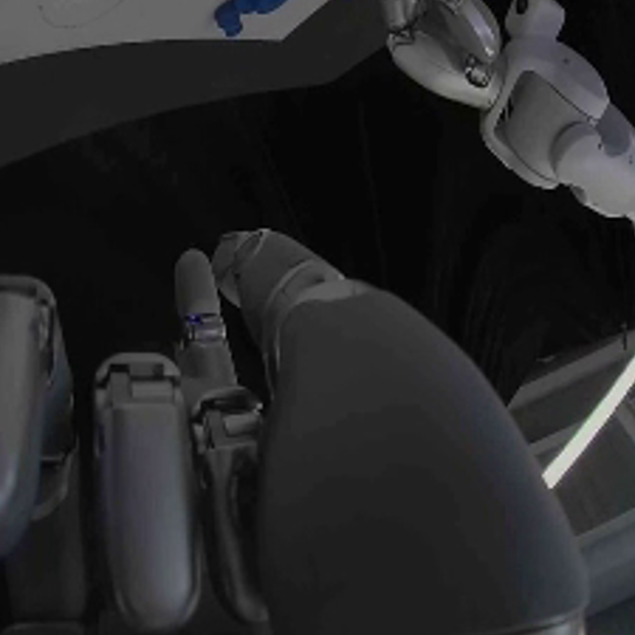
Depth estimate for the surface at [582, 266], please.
about 119.9 cm
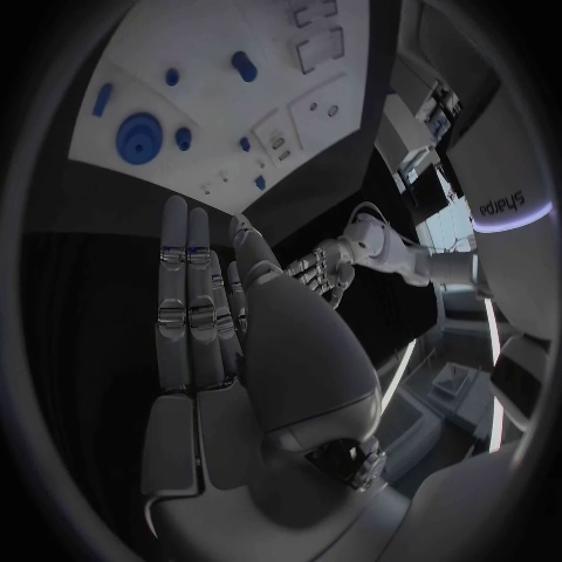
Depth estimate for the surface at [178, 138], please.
about 15.2 cm
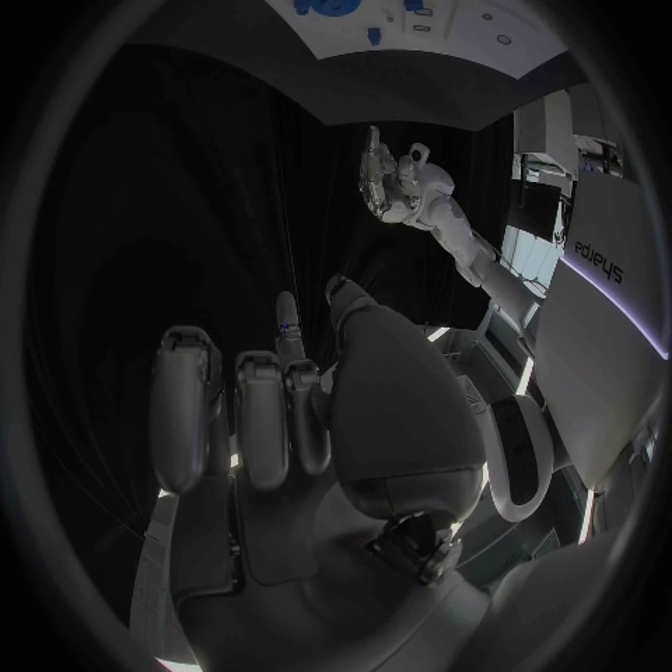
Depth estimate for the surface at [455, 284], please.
about 122.0 cm
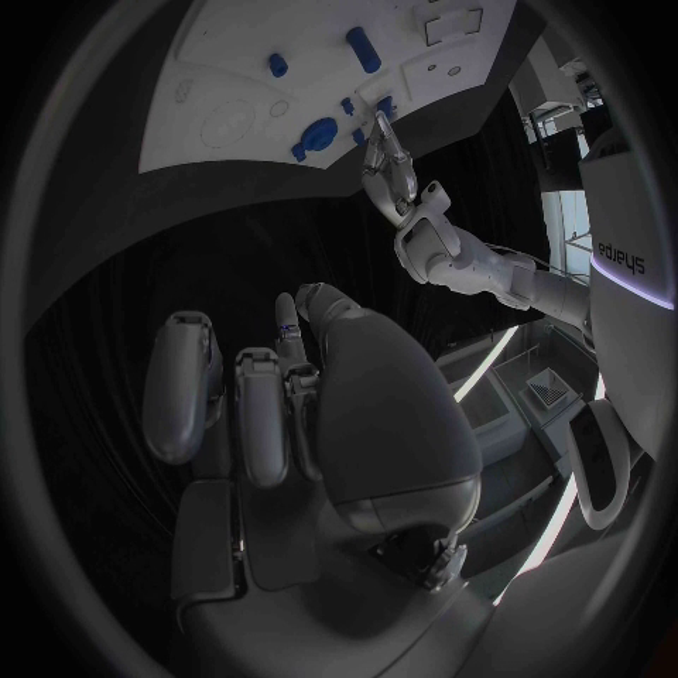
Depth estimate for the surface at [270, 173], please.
about 27.2 cm
